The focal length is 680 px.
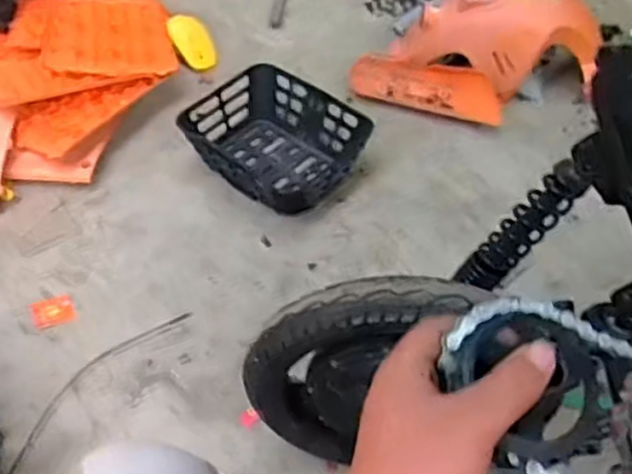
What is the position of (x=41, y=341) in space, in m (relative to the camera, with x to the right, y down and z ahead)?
(-0.451, 0.171, 1.077)

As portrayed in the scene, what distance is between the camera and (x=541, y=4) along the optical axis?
1.23 m

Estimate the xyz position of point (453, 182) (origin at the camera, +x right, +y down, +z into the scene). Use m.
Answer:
(0.239, -0.093, 1.228)

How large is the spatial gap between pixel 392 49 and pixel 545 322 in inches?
42.14

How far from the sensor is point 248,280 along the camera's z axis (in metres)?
1.17

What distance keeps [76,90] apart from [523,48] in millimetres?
839

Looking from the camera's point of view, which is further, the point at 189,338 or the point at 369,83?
the point at 369,83

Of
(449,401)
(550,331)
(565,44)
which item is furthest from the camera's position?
(565,44)

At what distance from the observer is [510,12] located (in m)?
1.25

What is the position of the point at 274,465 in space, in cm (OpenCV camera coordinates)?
(-6.1, 33.7, 96.8)

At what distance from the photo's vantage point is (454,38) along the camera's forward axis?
131.3cm

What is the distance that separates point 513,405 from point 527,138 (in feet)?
3.51

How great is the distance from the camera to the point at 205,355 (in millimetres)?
1054

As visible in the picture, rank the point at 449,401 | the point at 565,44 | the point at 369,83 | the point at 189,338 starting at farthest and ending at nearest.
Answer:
the point at 369,83 > the point at 565,44 > the point at 189,338 > the point at 449,401

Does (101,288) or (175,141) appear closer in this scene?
(101,288)

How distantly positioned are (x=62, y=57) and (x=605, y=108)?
3.640ft

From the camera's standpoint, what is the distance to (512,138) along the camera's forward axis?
1321 millimetres

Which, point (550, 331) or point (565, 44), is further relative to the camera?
point (565, 44)

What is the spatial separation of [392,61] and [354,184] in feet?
0.91

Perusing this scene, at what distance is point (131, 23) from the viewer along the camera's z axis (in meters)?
1.45

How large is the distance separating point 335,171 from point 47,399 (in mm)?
631

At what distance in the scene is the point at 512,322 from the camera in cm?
37.8

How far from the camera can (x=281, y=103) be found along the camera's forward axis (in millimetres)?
1339
